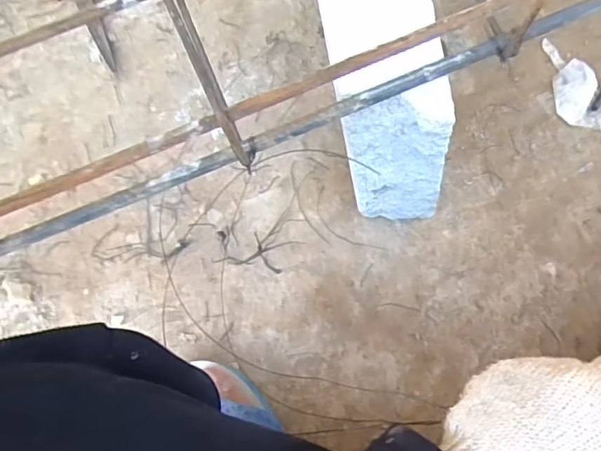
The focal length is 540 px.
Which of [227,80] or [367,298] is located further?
[227,80]

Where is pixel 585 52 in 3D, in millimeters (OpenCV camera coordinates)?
(299, -180, 546)

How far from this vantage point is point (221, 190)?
0.579m

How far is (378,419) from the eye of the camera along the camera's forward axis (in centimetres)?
50.8

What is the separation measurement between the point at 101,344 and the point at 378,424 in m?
0.309

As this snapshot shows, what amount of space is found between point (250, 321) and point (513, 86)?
0.367 meters

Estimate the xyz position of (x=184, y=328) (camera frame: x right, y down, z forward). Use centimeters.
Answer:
(-11.5, 10.7, 56.1)

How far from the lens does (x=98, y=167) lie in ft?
1.012

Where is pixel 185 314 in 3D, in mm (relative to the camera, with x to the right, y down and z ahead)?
(-114, 92, 565)

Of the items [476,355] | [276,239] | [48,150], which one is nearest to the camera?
[476,355]

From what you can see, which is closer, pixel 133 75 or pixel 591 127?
pixel 591 127

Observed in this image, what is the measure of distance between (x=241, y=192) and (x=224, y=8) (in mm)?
202

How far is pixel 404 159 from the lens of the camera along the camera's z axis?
1.436ft

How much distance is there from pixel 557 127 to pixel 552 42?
91mm

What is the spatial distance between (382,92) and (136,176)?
0.330 metres

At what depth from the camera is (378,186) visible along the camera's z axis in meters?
0.475

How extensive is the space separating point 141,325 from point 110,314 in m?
0.038

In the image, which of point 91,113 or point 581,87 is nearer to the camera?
point 581,87

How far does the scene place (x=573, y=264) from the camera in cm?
51.0

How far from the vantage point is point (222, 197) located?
1.896 ft

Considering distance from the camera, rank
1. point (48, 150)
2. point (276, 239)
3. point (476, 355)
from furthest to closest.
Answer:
point (48, 150)
point (276, 239)
point (476, 355)

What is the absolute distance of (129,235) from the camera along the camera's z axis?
59.0cm

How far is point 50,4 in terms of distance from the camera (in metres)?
0.631
